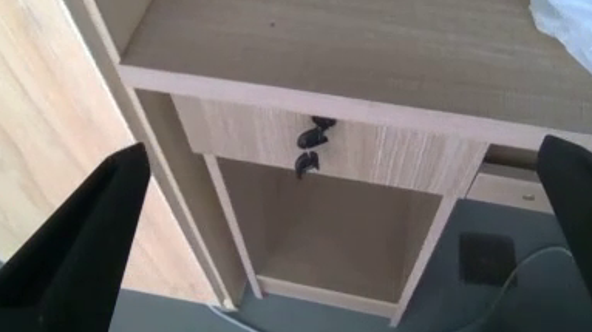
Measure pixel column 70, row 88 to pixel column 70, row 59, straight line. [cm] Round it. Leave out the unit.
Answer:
4
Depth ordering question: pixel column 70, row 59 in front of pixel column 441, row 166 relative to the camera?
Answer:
Yes.
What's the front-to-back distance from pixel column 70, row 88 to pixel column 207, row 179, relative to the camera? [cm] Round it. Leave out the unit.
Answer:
22
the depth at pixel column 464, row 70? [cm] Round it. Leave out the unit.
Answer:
39
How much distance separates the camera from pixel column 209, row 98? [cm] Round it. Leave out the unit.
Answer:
42
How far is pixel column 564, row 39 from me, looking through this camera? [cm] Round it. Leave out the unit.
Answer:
39
